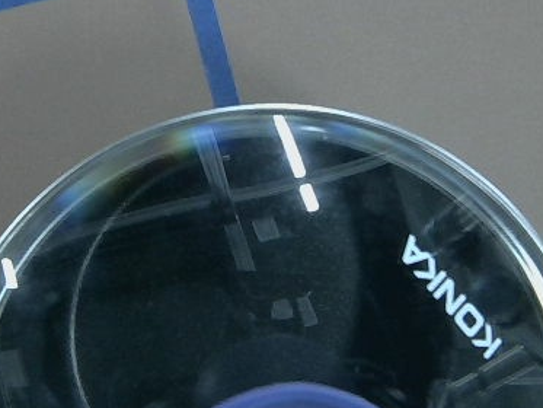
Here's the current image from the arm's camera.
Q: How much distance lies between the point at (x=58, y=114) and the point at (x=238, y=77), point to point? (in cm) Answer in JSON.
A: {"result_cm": 7.1}
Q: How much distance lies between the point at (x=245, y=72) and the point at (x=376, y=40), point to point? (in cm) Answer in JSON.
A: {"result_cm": 5.3}
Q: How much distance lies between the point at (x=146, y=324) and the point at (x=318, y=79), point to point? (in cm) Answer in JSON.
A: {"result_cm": 11.3}
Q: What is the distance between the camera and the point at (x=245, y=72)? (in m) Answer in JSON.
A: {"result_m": 0.261}
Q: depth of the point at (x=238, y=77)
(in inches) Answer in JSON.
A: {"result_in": 10.3}
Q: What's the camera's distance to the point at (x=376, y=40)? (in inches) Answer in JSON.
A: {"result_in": 10.4}
